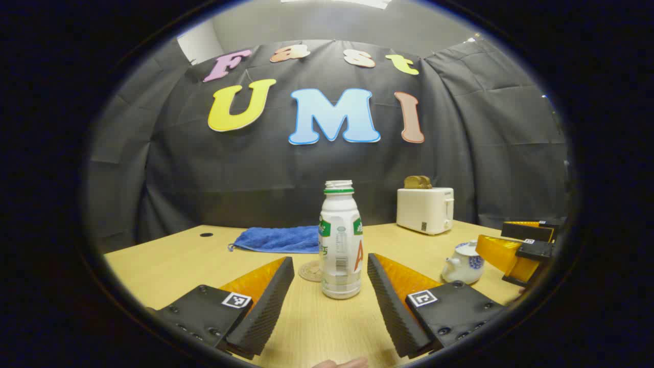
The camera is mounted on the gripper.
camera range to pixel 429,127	0.716 meters
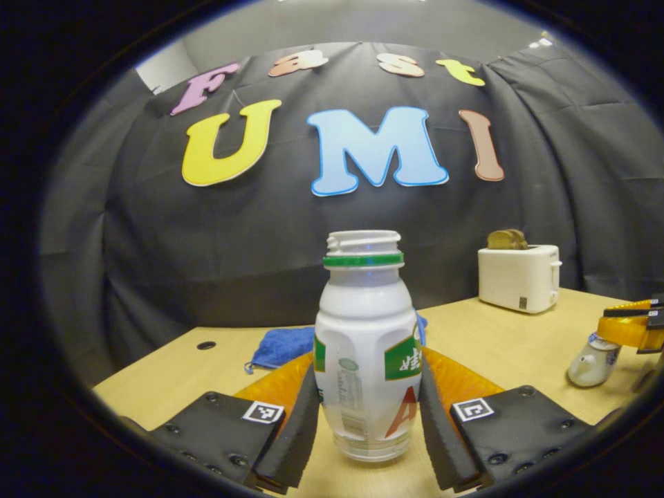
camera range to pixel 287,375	0.099 meters
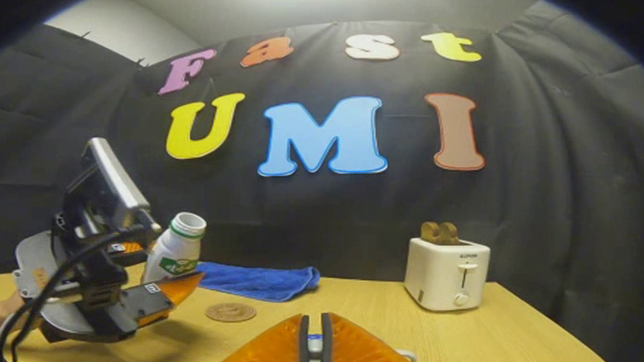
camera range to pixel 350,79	0.732 meters
